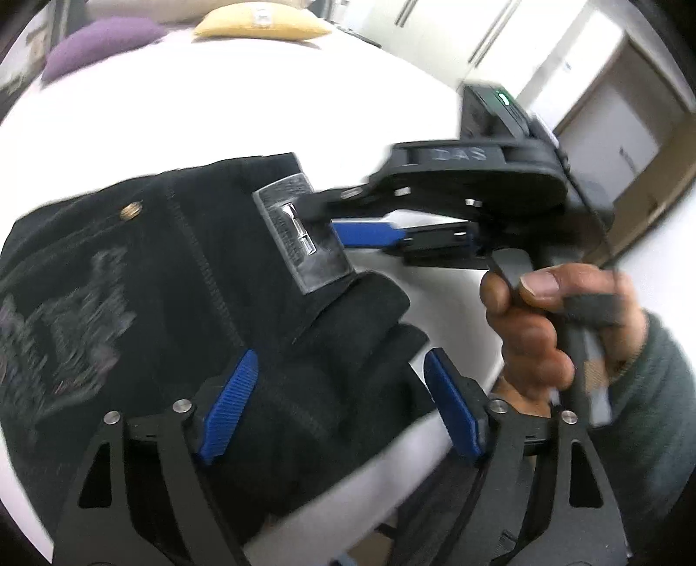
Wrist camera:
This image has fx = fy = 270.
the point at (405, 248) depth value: 8 inches.
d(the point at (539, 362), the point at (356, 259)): 6 inches.
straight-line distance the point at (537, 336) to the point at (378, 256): 6 inches.
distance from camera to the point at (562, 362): 4 inches.
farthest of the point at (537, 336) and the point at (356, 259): The point at (356, 259).
